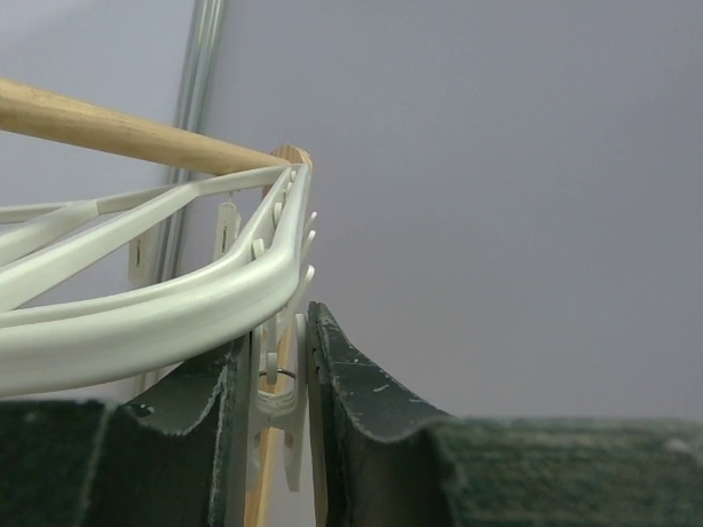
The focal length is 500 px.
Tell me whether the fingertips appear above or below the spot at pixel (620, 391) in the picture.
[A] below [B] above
[B]
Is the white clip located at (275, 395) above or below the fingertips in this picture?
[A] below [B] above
[A]
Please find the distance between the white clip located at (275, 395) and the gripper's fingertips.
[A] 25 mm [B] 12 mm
[A]
